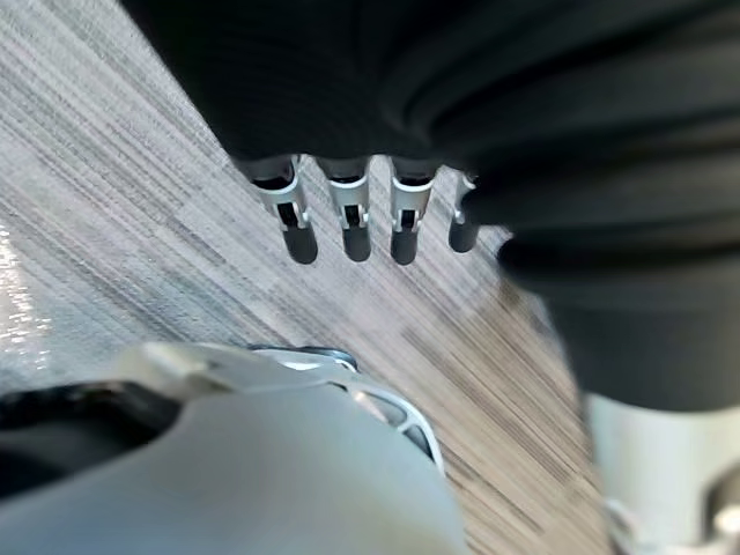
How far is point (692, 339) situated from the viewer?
0.056m

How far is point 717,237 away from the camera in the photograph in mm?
50

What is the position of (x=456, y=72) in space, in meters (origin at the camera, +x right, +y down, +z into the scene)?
(0.011, -0.032, 0.052)

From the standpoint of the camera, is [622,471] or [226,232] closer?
[622,471]

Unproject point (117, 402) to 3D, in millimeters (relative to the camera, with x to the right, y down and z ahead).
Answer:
(-87, 38, 117)

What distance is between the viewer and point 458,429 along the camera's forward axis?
0.664 meters

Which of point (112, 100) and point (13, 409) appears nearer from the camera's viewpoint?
point (13, 409)

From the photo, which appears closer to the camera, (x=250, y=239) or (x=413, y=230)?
(x=413, y=230)

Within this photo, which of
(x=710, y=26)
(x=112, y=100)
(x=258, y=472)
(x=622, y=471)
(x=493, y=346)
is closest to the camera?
(x=710, y=26)

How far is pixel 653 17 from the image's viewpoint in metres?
0.039

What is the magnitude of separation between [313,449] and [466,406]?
1.945 feet

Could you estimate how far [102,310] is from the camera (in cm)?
49.4

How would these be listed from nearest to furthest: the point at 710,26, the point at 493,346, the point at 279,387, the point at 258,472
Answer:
the point at 710,26 → the point at 258,472 → the point at 279,387 → the point at 493,346

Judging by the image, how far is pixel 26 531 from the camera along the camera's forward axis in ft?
0.228

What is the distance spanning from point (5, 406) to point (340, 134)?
0.519ft

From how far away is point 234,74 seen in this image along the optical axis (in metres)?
0.066

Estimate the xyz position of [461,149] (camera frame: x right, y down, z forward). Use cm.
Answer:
(1.4, -2.4, 6.1)

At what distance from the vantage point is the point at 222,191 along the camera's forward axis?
1.708 ft

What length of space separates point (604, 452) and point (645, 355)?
0.115ft

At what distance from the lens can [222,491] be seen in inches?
3.82

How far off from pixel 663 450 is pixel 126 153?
2.035ft

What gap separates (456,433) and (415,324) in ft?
0.757

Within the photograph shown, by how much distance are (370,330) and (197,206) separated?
1.068 ft
